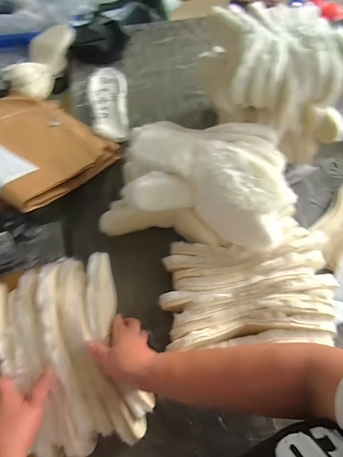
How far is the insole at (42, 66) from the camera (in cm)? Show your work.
Edge pixels: (10, 92), (74, 30)
Actual size ~ 26.8 cm
Size in pixels = sqrt((74 - 10)**2 + (92 - 30)**2) = 89 px
Focal length ~ 270 px
Distance = focal length * actual size / size in pixels = 270 * 26.8 / 89 = 81.3 cm
